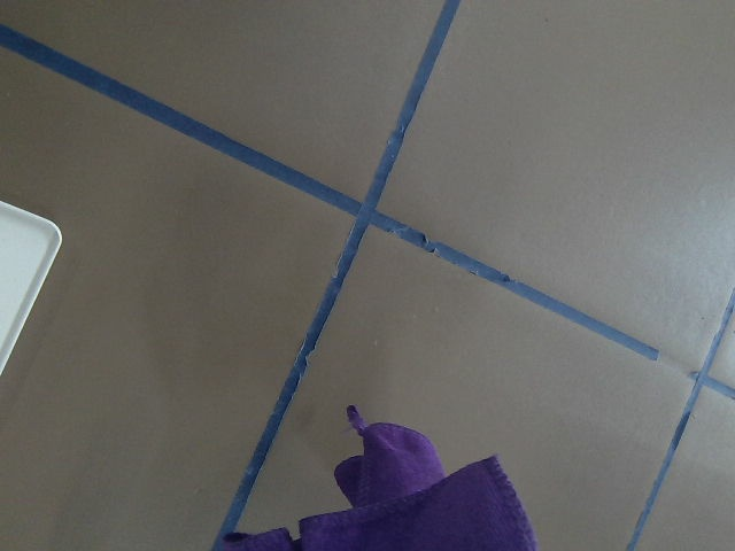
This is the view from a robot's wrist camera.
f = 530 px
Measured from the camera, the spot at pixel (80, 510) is 31.2 centimetres away.
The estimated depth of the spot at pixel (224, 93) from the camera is 30.9 centimetres.
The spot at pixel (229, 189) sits 31.8 centimetres from the camera.
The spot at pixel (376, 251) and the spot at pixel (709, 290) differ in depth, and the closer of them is the spot at pixel (376, 251).
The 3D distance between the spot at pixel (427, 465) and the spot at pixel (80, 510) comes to 20.6 centimetres.
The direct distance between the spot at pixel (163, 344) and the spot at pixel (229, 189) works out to 10.0 centimetres.
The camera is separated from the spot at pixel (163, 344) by 31.7 centimetres.
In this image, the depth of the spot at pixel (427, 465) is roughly 32.3 centimetres.
